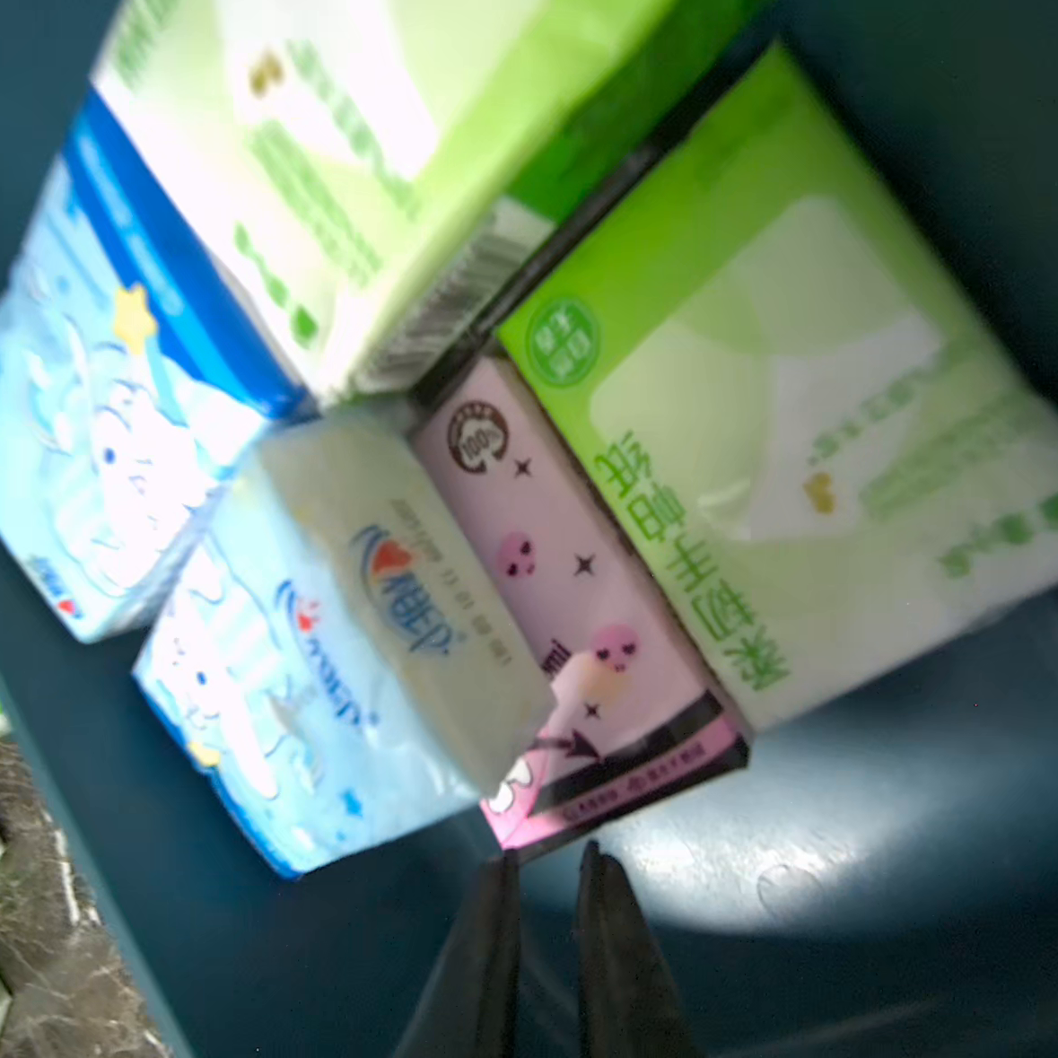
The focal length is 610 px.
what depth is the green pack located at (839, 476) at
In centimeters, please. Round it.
7 cm
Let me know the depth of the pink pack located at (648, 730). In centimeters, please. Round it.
9 cm
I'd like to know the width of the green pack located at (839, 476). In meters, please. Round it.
0.07 m
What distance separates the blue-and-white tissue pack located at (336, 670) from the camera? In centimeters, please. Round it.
8 cm
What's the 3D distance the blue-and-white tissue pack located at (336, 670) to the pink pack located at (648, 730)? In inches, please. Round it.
2 in
